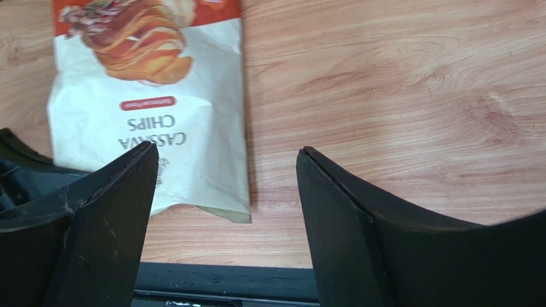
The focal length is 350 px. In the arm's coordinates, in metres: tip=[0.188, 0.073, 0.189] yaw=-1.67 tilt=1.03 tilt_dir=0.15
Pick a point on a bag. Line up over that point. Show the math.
Bag: at (149, 87)
Spot straight below the gripper: (303, 148)
Offset right in the picture ≈ -0.126 m
Offset up in the picture ≈ 0.057 m
Picture right, in the arm's axes = (cos(yaw), sin(yaw)) = (cos(-1.67), sin(-1.67)) = (-0.099, -0.995)
Picture up, in the arm's axes = (-sin(yaw), cos(yaw)) = (0.995, -0.099)
Move = offset right × picture right + offset up × picture up = -0.126 × (-0.099, -0.995) + 0.057 × (0.995, -0.099) = (0.069, 0.120) m
Target = tip + move = (0.188, 0.073) + (0.069, 0.120) = (0.257, 0.193) m
Length of the move = √(0.069² + 0.120²) = 0.138 m
Lined up before the move (within 0.02 m)? 0.138 ≥ 0.02, so no
